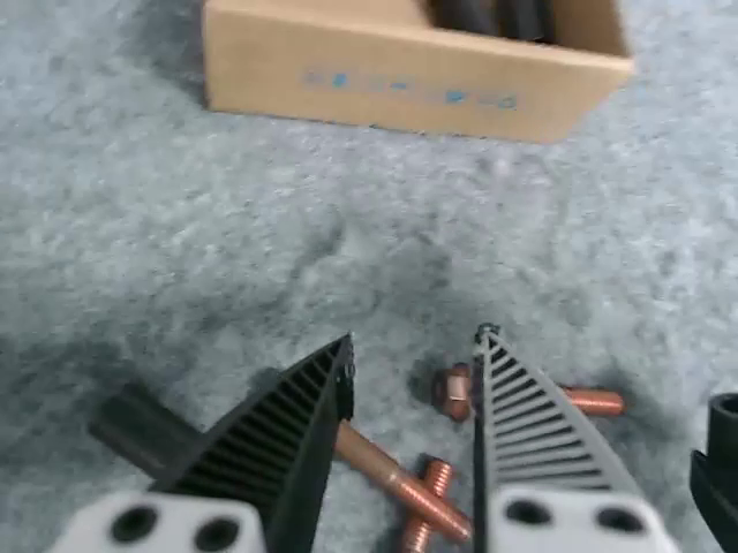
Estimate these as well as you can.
Seen from the camera, the dark cylinder @ column 133, row 427 lies at a depth of 14.9 cm.
The actual distance between the dark cylinder @ column 133, row 427 and the spot at pixel column 649, row 482 is close to 18.0 cm.
Looking through the camera, the spot at pixel column 382, row 129 is about 21.5 cm away.
The spot at pixel column 258, row 216 lies at roughly 19.1 cm from the camera.
The additional distance from the camera to the spot at pixel column 471, row 44, beyond the spot at pixel column 127, row 527, is 9.9 cm.
The camera sees the spot at pixel column 120, row 381 at a depth of 16.3 cm.
